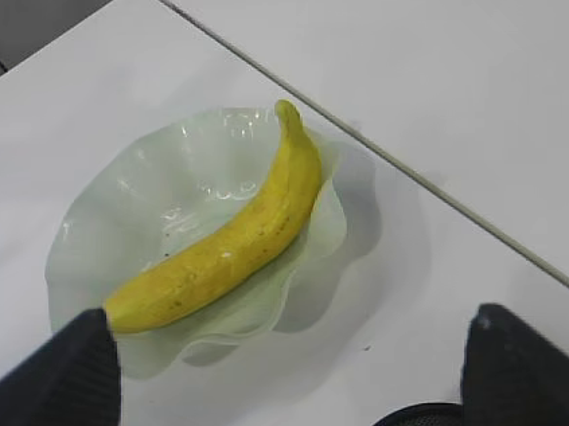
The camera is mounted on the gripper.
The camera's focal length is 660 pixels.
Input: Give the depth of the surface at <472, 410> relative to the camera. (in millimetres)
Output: 114 millimetres.
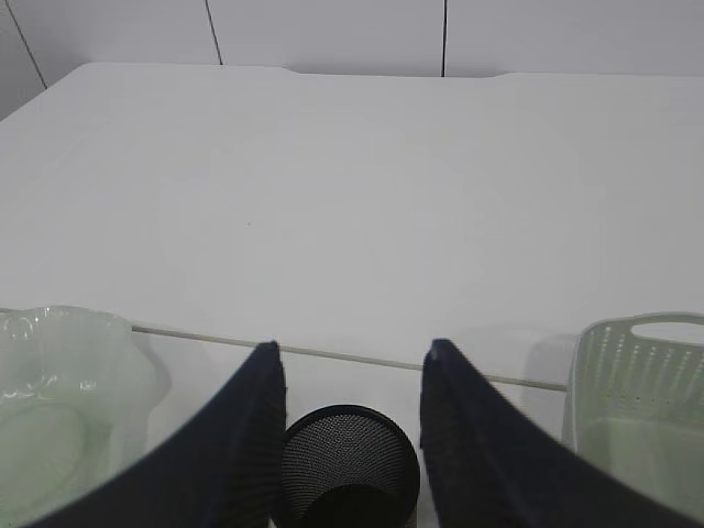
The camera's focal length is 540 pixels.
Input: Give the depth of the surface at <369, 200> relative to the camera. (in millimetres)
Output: 655 millimetres.
